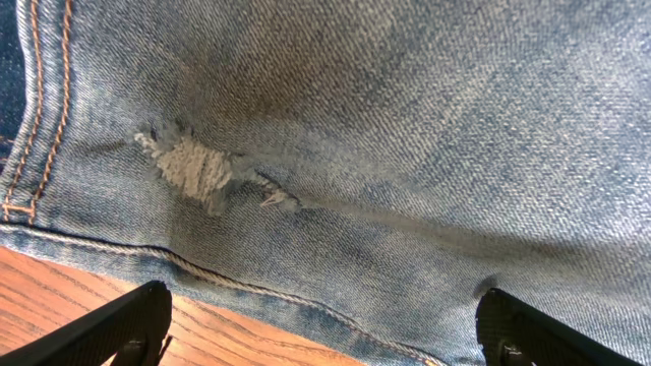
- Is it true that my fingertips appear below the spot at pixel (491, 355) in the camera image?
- no
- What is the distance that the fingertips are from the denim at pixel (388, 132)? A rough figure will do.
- roughly 5 centimeters
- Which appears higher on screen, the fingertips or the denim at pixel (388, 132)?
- the denim at pixel (388, 132)
